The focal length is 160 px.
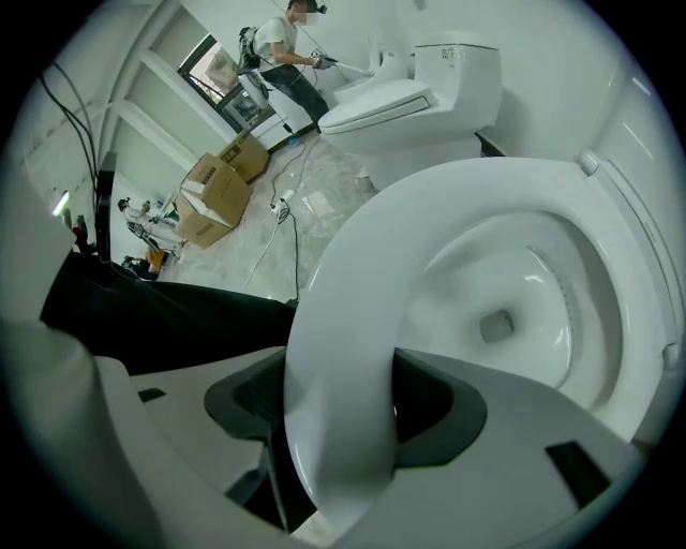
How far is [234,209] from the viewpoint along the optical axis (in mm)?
1304

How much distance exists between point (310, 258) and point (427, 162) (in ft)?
2.342

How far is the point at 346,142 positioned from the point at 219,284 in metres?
1.317

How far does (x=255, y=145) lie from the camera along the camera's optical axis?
149.7cm

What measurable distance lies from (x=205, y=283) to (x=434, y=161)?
75.24 inches

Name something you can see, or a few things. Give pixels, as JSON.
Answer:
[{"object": "bowl", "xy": [504, 312]}]

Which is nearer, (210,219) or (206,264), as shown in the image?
(210,219)

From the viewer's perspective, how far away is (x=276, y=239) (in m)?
1.001

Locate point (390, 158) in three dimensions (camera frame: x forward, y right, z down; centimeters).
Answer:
(59.6, 20.1, -48.2)

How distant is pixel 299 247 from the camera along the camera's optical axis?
88.2 cm

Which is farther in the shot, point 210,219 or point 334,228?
point 210,219

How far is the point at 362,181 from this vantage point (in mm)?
896

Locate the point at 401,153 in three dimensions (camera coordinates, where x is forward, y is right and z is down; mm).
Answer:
(568, 241, -489)

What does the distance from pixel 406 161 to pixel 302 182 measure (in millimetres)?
843

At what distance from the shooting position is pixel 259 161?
156.5 cm

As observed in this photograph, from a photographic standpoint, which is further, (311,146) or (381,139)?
(311,146)

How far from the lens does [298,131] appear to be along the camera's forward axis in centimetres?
164.0

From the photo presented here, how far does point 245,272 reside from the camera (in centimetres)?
100.7
